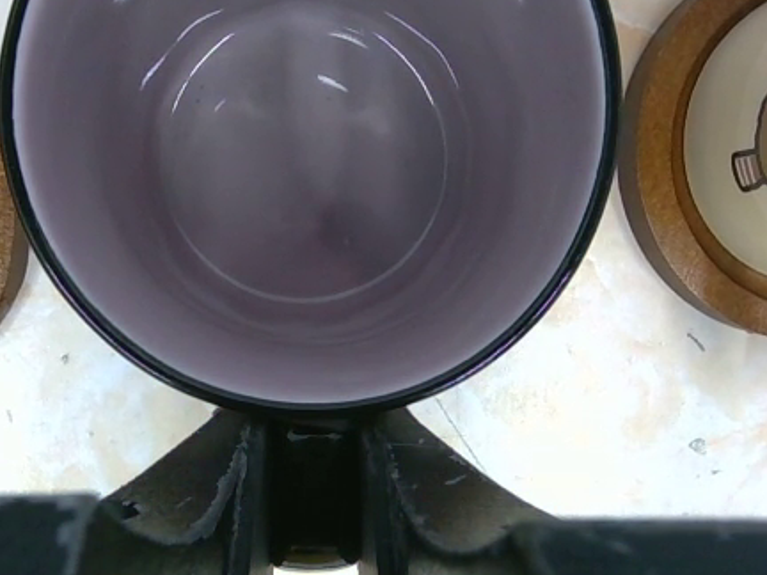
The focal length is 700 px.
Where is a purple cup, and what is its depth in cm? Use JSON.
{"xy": [308, 98], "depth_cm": 15.3}
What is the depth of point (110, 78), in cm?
11.6
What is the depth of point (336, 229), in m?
0.159
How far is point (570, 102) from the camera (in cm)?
10.3
